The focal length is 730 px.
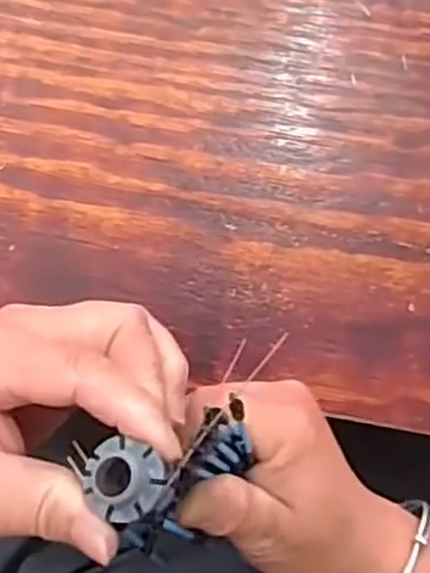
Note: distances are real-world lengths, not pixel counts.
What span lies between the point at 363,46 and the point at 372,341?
7.28 inches

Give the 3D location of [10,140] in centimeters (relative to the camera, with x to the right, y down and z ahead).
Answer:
(-12.2, -8.8, 43.4)

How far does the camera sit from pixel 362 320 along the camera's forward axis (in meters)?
0.43

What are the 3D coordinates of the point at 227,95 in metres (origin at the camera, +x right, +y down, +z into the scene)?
(0.007, -0.118, 0.435)

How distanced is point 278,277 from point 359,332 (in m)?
0.06

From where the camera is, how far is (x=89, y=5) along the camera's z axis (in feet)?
1.44

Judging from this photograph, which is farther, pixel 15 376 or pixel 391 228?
pixel 391 228

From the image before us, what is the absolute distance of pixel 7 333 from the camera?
24.2cm

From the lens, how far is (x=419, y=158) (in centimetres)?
43.6

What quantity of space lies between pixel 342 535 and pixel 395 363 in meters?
0.15

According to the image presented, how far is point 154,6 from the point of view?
1.441ft

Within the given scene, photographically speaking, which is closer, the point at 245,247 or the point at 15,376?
the point at 15,376

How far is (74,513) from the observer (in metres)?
0.24

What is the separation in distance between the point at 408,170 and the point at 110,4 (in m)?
0.21

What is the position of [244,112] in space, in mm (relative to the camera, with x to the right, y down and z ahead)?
(18, -107, 436)

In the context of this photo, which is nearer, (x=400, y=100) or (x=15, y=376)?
(x=15, y=376)

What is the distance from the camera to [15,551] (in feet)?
1.77

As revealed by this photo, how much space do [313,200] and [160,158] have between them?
0.316ft

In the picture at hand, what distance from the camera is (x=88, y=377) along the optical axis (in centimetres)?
23.6

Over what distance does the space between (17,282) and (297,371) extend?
6.65 inches

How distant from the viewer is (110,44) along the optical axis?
0.44m
